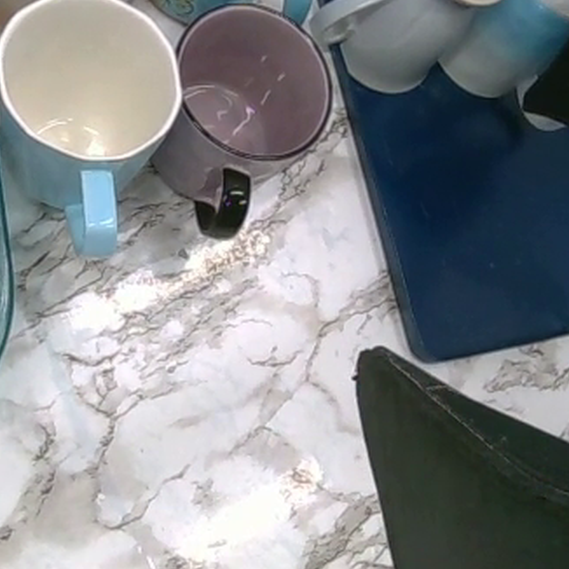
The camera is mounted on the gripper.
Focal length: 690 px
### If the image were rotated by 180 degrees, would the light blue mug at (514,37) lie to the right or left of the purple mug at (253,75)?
Left.

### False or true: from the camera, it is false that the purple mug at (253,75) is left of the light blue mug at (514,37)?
False.

